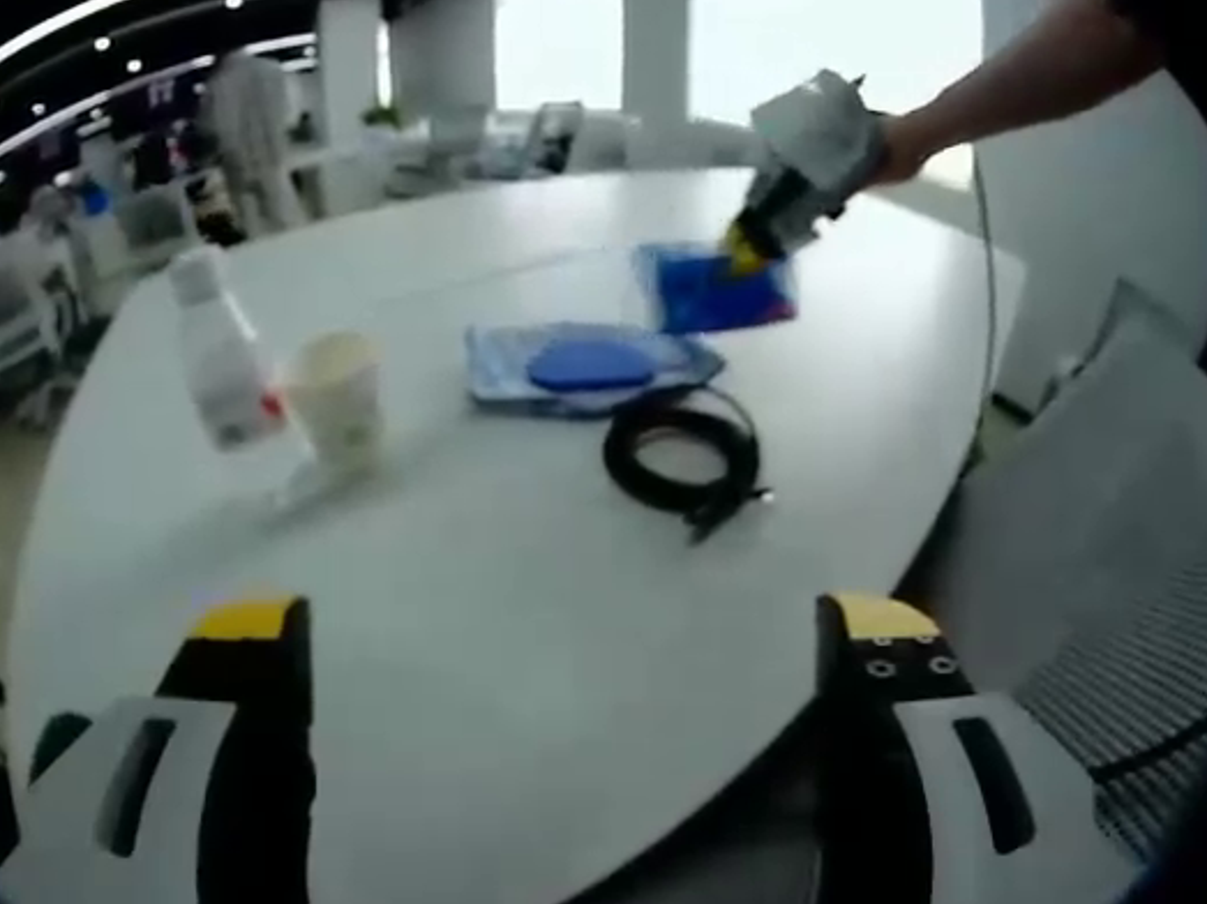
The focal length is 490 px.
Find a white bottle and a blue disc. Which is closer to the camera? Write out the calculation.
White bottle: at (238, 388), depth ≈ 23.6 cm
Blue disc: at (571, 365), depth ≈ 41.8 cm
Depths: 23.6 < 41.8
Closer: white bottle
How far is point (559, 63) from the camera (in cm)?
332.8
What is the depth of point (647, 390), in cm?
39.1
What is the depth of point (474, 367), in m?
0.407
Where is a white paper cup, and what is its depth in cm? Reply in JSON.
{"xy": [335, 388], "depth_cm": 27.6}
